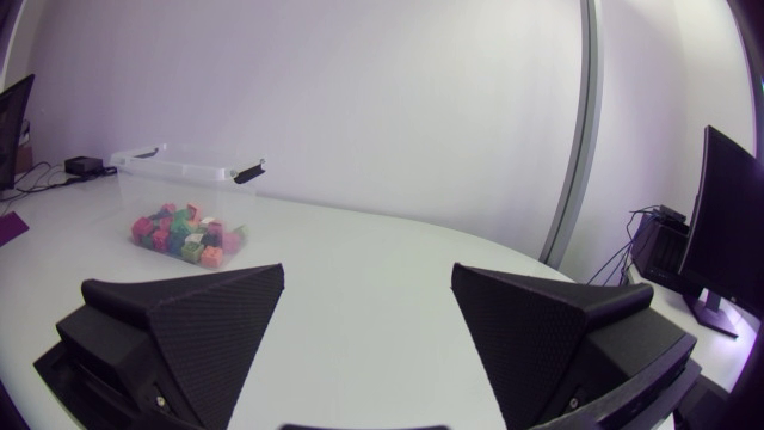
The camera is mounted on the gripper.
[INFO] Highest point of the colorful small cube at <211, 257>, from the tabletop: 3.9 cm.
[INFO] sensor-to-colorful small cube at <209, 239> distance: 36.7 cm.
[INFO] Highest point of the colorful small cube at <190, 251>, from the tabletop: 4.1 cm.
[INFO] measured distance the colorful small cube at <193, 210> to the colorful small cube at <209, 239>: 5.2 cm.
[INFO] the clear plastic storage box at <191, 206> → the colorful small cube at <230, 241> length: 9.7 cm.
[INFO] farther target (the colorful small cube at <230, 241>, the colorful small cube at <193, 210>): The colorful small cube at <230, 241>.
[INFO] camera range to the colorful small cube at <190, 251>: 37.7 cm.
